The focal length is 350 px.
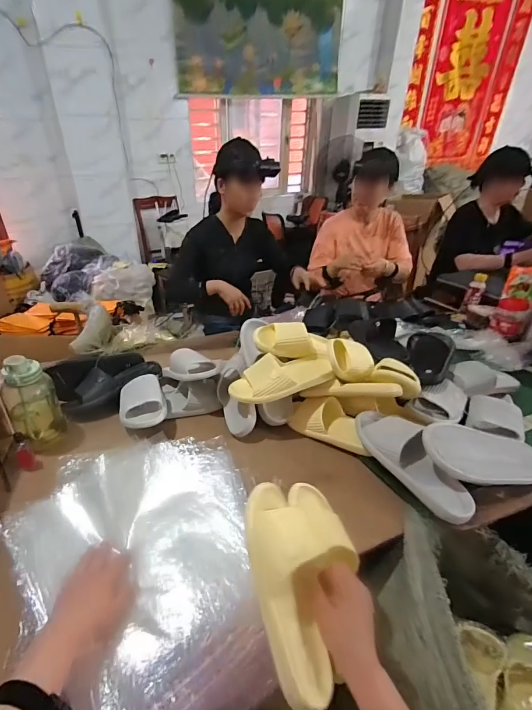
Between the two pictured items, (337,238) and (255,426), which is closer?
(255,426)

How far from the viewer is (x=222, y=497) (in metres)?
0.62

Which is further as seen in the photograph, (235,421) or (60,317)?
(60,317)

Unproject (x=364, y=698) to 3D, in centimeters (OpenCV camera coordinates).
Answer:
(10.7, 37.8, 36.0)

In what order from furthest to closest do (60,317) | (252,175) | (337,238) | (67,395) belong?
1. (60,317)
2. (337,238)
3. (252,175)
4. (67,395)

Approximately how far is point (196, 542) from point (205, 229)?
4.191 ft

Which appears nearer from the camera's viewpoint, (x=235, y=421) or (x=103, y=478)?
(x=103, y=478)

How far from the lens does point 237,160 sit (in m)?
1.30

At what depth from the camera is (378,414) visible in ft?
2.68

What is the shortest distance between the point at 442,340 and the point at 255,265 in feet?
3.44

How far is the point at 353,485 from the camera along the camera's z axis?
0.75 metres

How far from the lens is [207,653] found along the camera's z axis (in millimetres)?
404

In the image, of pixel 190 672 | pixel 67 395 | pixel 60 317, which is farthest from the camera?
pixel 60 317

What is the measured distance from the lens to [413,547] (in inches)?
24.18

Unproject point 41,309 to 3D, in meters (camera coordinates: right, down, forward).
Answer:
(-1.634, -0.322, 2.384)

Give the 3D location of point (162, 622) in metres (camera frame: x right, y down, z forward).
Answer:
(-0.142, 0.369, 0.429)

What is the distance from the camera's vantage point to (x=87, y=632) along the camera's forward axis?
1.293 feet

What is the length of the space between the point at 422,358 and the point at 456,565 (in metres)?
0.49

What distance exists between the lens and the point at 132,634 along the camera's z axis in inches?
15.83

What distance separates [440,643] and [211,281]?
122.6 centimetres

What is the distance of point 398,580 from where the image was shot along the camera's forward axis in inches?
23.84

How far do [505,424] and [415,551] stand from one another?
435 mm

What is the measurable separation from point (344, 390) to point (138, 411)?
0.49 m
